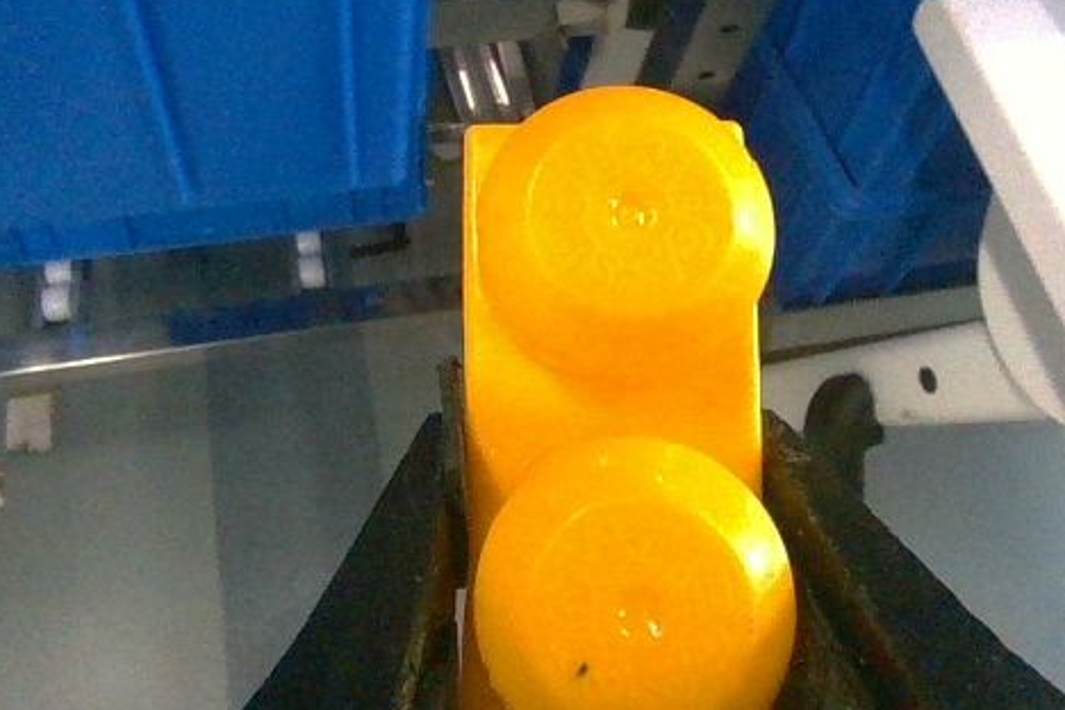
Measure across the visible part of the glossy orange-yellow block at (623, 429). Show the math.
Physical size ≈ 2.7 cm
Opposite edges: (465, 428), (758, 431)
Size in the image = √((758 − 465)² + (431 − 428)²) = 293 px
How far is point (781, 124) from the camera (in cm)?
70.2
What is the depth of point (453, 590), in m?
0.077
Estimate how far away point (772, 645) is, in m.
0.072
